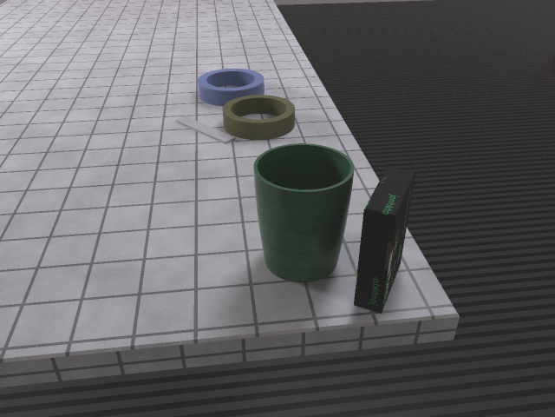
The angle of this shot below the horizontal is 33°.
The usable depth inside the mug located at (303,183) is 9 cm.
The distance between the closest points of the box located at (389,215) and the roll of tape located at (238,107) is 26 cm.
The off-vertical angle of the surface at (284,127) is 0°.
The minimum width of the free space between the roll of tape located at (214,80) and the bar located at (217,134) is 6 cm.
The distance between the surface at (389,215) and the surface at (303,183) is 12 cm.
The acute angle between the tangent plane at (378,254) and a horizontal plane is 90°.
